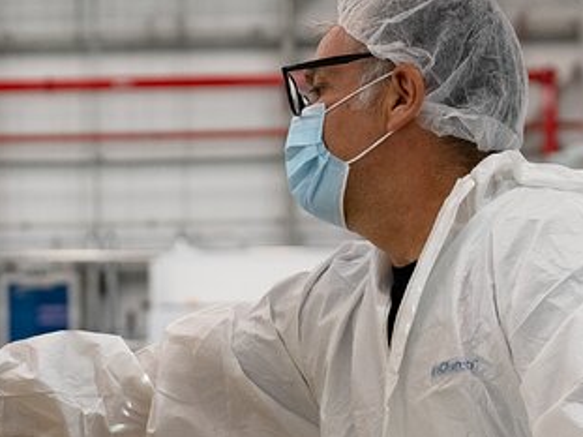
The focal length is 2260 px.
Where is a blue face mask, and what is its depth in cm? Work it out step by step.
Pixel: (321, 164)
Opposite edges: (315, 216), (327, 107)
Apparent size = sqrt((327 - 315)**2 + (216 - 107)**2) = 110 px
True size ~ 12.9 cm
Depth = focal length * true size / apparent size = 2260 * 12.9 / 110 = 265.0 cm
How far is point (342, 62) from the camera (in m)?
2.67
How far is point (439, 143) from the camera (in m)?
2.65
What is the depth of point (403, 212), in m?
2.64
